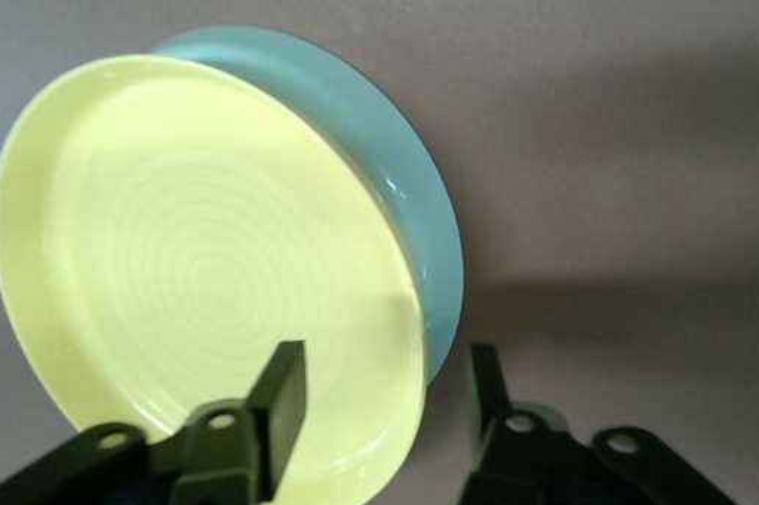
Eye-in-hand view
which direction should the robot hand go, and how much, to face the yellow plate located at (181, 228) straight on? 8.9 cm to the left, then 2.7 cm up
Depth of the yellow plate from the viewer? 23.4 cm
